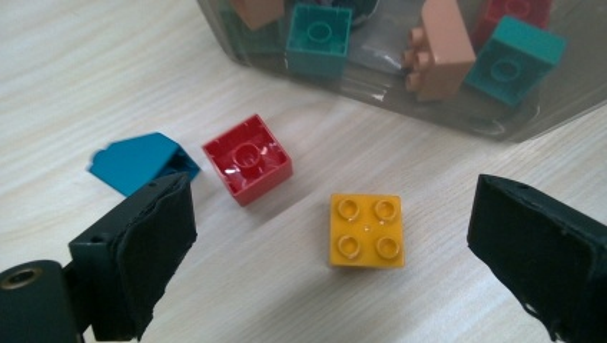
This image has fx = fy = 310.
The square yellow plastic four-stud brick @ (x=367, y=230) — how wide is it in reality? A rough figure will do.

About 3 cm.

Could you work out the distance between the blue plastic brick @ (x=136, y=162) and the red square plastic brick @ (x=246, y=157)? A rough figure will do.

Roughly 5 cm.

